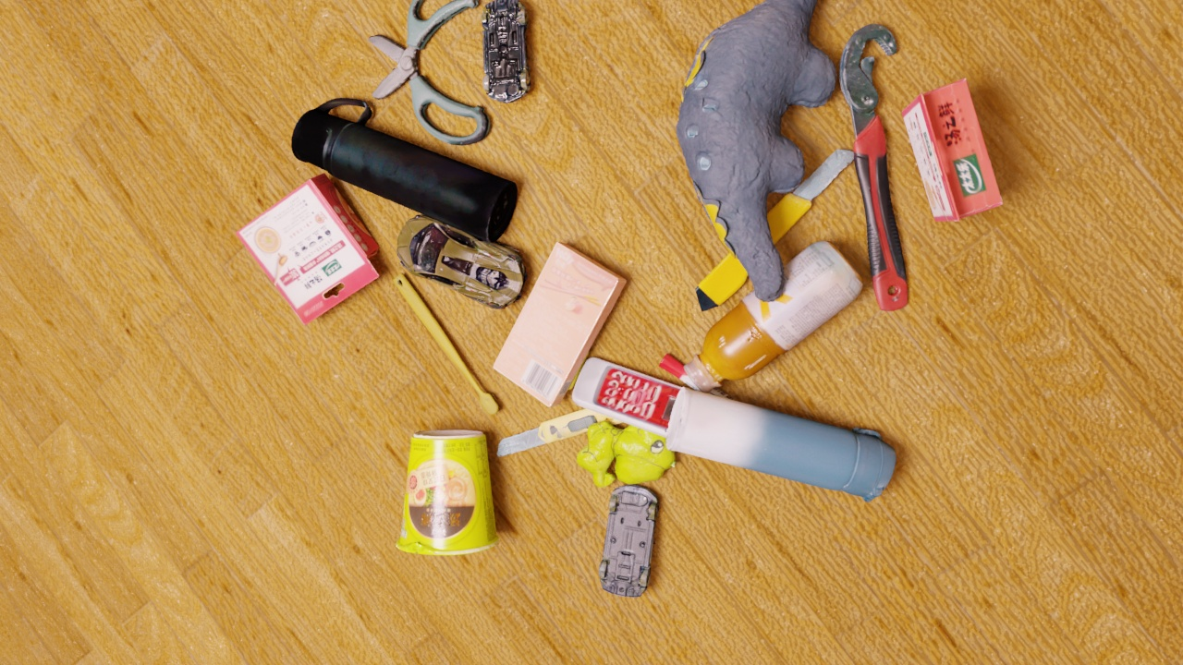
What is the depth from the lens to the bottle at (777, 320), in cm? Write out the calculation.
Edge pixels: (689, 386), (847, 260)
Real span across the view: about 19.9 cm
Span in pixels = sqrt((847 - 689)^2 + (386 - 260)^2) = 202 px
Focal length: about 850 px
Distance = focal length * real span / span in pixels = 850 * 19.9 / 202 = 83.7 cm
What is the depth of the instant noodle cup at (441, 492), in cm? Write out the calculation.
Edge pixels: (446, 430), (446, 554)
Real span across the view: about 13.6 cm
Span in pixels = 554 - 430 = 124 px
Distance = focal length * real span / span in pixels = 850 * 13.6 / 124 = 93.2 cm
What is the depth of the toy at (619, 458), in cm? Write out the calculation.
Edge pixels: (576, 456), (675, 456)
Real span across the view: about 10.5 cm
Span in pixels = 675 - 576 = 99 px
Distance = focal length * real span / span in pixels = 850 * 10.5 / 99 = 90.2 cm
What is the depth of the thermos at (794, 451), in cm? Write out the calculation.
Edge pixels: (670, 416), (893, 473)
Real span across the view: about 22.7 cm
Span in pixels = sqrt((893 - 670)^2 + (473 - 416)^2) = 230 px
Distance = focal length * real span / span in pixels = 850 * 22.7 / 230 = 83.9 cm
